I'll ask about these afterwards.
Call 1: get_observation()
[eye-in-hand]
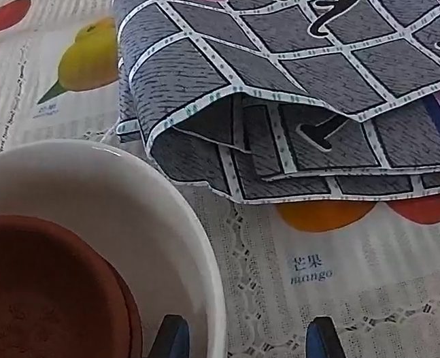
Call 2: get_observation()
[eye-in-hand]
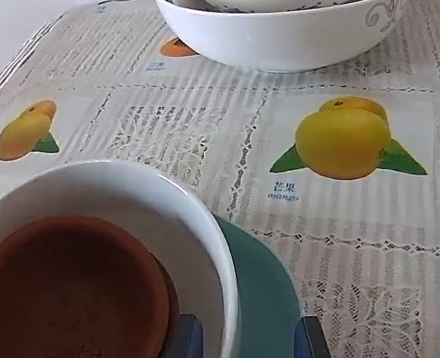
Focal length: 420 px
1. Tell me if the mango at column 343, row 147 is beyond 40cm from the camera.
no
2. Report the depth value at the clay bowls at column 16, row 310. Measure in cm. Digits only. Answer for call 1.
12
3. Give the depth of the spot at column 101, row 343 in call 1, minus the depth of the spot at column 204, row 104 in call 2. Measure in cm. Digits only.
-18
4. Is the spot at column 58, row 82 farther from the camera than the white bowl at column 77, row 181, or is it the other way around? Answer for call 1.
spot at column 58, row 82
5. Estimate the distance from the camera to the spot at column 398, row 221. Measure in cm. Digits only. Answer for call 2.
20
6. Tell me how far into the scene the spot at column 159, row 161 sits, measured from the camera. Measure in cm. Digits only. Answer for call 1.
13
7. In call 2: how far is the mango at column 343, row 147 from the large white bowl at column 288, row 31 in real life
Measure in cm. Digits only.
8
